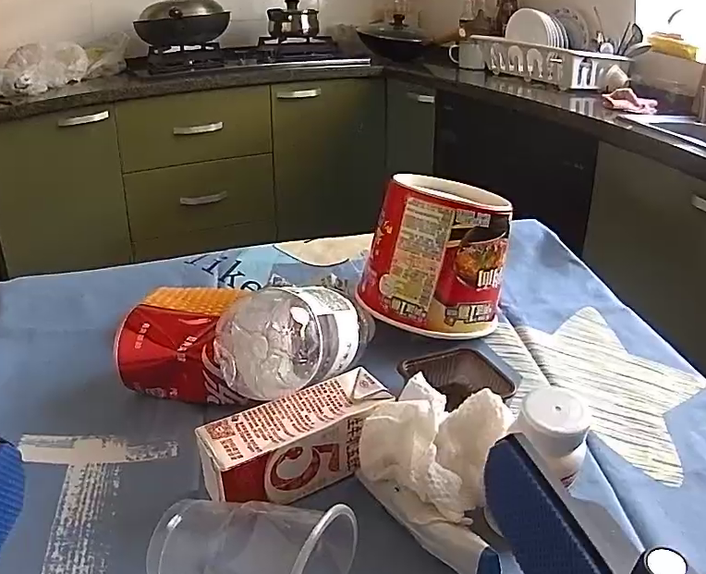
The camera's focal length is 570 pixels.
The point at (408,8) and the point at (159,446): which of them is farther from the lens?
The point at (408,8)
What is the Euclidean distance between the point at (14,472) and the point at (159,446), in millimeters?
269 mm
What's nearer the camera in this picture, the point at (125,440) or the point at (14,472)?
The point at (14,472)
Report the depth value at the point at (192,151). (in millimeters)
1577 mm
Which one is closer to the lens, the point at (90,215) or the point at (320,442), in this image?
The point at (320,442)
